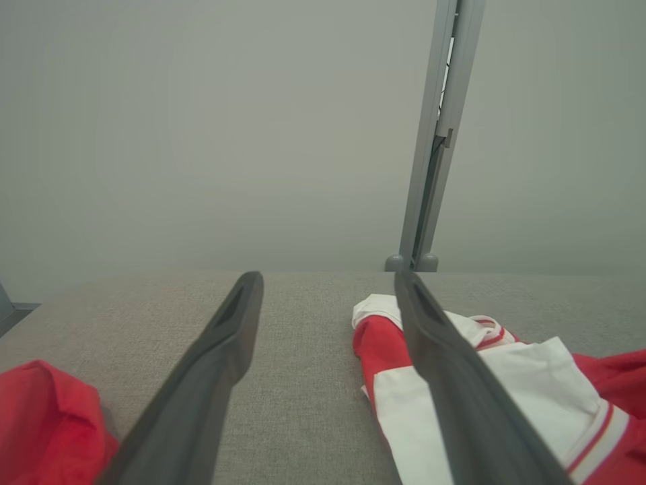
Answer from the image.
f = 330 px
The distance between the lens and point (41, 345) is 0.307 meters.
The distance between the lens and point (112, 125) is 0.606 meters.
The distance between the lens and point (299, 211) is 0.672 meters.
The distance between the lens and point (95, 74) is 0.567 meters.
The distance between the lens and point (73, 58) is 0.556 meters.
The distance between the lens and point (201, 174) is 0.643 meters.
